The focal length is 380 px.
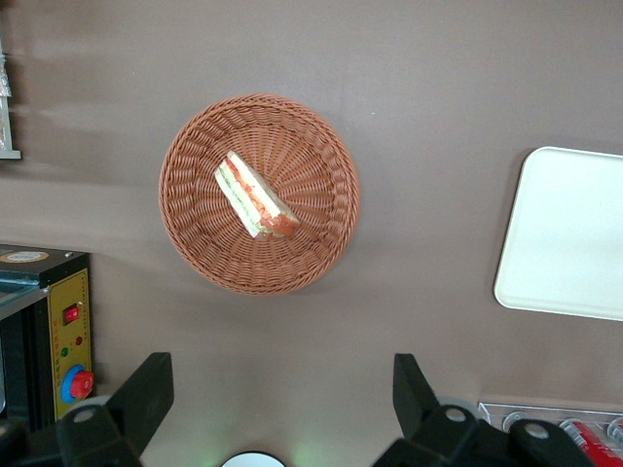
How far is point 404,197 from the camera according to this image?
0.602 meters

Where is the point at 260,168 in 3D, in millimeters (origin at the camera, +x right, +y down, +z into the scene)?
(-83, -107, 581)

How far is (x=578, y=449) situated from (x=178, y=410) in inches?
28.54

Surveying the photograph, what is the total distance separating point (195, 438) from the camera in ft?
2.301

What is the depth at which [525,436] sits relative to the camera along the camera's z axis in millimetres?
94

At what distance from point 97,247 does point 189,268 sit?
15.5cm

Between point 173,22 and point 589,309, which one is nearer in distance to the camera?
point 173,22

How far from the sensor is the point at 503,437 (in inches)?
4.01

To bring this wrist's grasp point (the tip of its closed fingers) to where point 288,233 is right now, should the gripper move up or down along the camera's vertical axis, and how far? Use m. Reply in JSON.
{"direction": "up", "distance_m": 0.061}

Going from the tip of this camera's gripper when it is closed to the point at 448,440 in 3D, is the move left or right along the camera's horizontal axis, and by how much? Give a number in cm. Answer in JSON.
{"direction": "right", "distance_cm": 4.6}

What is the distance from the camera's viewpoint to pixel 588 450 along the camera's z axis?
0.625 meters

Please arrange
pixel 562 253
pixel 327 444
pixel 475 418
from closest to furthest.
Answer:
pixel 475 418 → pixel 562 253 → pixel 327 444

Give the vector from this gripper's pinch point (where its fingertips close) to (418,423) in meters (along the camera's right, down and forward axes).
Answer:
(0.044, 0.004, -0.050)

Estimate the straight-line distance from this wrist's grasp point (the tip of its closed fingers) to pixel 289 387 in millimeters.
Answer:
557

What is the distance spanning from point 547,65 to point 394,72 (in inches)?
8.93

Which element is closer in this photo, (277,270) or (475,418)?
(475,418)

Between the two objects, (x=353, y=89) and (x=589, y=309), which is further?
(x=589, y=309)

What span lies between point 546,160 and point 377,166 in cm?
26.2

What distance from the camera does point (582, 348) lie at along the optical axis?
2.145ft

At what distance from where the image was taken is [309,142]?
1.873 feet

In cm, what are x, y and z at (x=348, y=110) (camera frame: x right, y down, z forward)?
(5.1, -19.5, 57.4)

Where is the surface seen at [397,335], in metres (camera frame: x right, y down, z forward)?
(0.144, 0.167, 0.652)

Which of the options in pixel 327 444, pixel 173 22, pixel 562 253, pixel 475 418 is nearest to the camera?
pixel 475 418

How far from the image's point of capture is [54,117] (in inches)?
22.87

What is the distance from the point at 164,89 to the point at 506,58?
51.5 cm

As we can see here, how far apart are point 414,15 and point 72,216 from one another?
617mm

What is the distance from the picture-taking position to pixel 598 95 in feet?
1.856
